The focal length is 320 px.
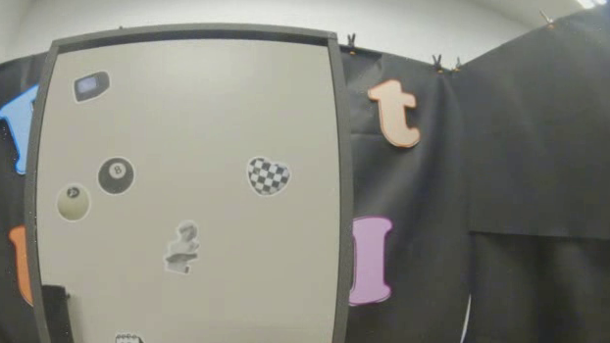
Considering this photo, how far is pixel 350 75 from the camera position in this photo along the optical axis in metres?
0.929

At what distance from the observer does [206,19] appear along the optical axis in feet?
3.818

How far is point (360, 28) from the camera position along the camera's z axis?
132.9cm

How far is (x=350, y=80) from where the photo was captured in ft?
3.030

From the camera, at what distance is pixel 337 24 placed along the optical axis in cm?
130.6

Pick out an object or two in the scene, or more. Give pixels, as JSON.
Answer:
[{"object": "stickers", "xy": [182, 248]}]
